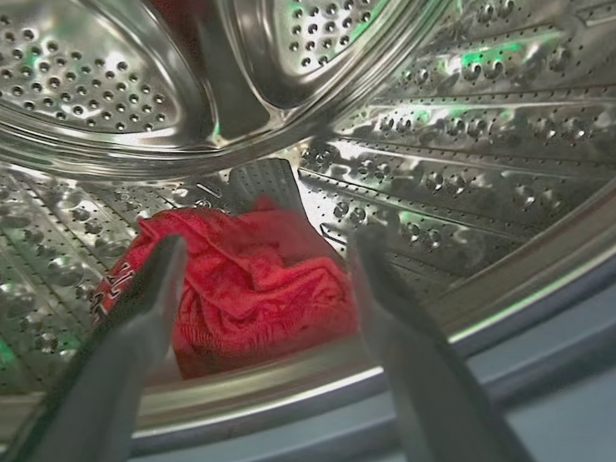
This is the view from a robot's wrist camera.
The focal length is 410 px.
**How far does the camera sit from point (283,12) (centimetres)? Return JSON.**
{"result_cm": 35.7}

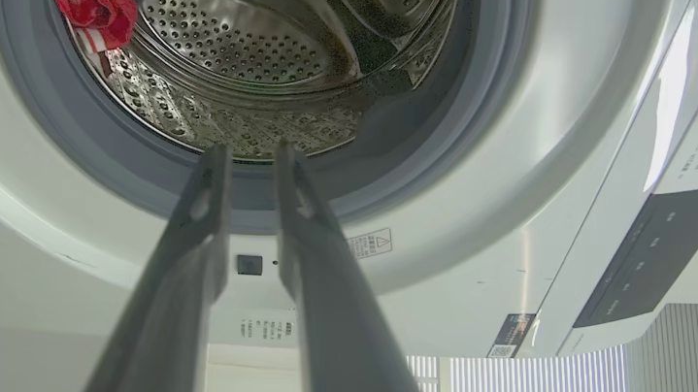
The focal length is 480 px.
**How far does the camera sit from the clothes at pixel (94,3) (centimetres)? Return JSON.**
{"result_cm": 35.0}

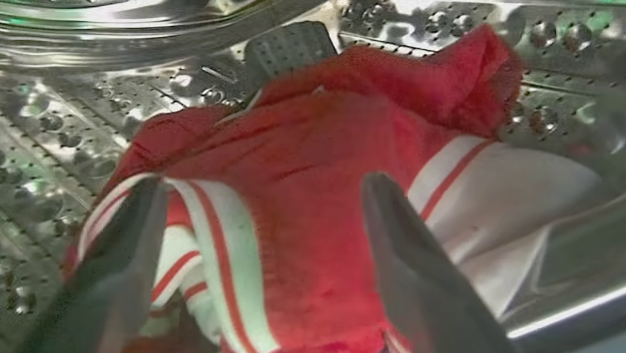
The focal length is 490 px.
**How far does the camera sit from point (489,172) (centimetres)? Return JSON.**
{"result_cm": 19.2}

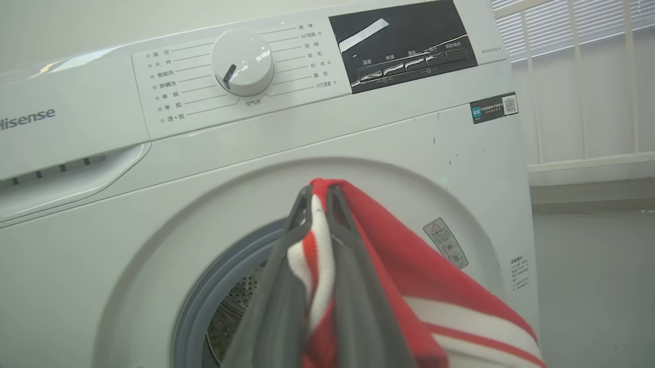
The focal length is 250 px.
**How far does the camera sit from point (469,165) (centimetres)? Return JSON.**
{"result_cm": 28.9}

